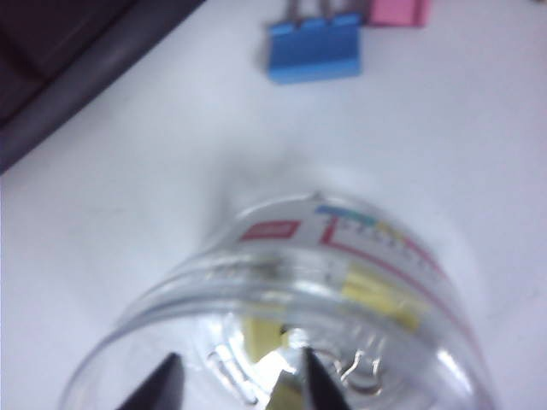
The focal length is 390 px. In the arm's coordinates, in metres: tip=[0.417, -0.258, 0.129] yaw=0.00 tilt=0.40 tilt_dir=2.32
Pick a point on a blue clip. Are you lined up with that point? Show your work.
Blue clip: pixel (314, 49)
Spot straight below the gripper: (288, 289)
Error right in the image ≈ 0.008 m
Error up in the image ≈ 0.076 m
Image right, in the arm's axes = (cos(yaw), sin(yaw)) = (cos(0.00), sin(0.00)) = (1.000, 0.000)
Image up, in the arm's axes = (-sin(yaw), cos(yaw)) = (0.000, 1.000)
Move = error right × image right + error up × image up = 0.008 × (1.000, 0.000) + 0.076 × (0.000, 1.000) = (0.008, 0.076) m
Target = tip + move = (0.417, -0.258) + (0.008, 0.076) = (0.425, -0.182) m
Length of the move = √(0.008² + 0.076²) = 0.076 m
Lined up (within 0.02 m)? 0.076 ≥ 0.02, so no
